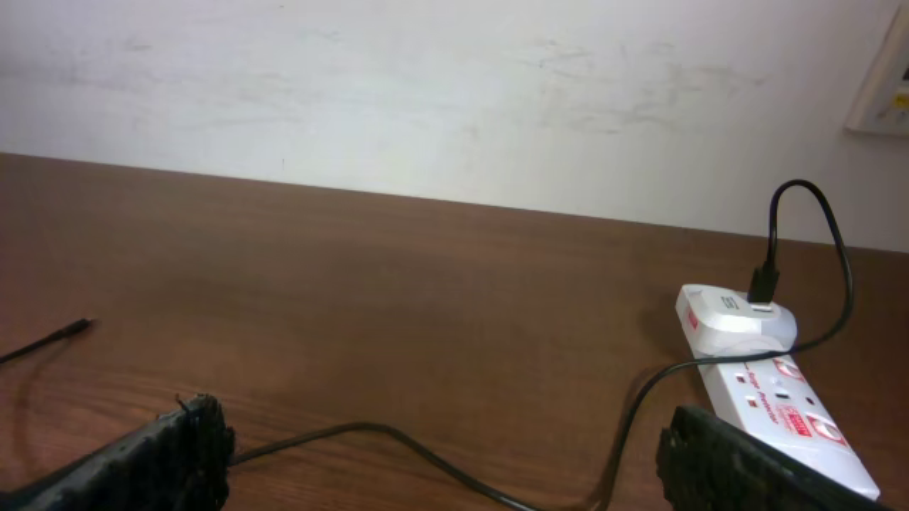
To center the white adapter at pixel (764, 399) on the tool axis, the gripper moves 8.1 inches to the right and 5.5 inches down.
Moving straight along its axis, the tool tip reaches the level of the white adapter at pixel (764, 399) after 6.4 inches.
